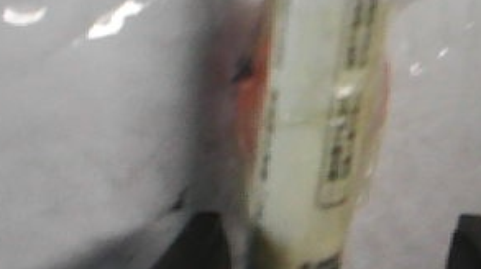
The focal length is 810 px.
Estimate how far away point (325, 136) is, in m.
0.12
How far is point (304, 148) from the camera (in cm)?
11.7
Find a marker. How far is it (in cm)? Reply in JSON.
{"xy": [327, 72], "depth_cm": 11.4}
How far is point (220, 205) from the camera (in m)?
0.14
